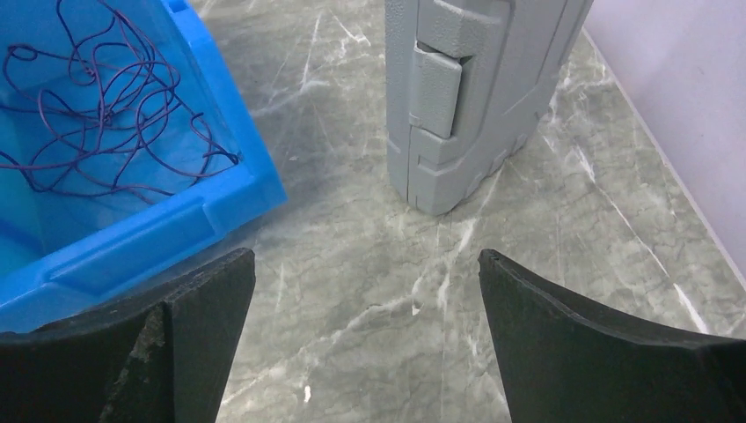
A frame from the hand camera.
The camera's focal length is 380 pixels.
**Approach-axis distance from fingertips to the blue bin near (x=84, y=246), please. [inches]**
The blue bin near (x=84, y=246) is 0.7 in ahead.

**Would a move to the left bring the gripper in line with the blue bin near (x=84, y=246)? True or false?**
True

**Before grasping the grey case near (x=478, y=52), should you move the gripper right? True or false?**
True

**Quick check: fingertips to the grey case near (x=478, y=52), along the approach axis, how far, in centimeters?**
5.2 cm more.

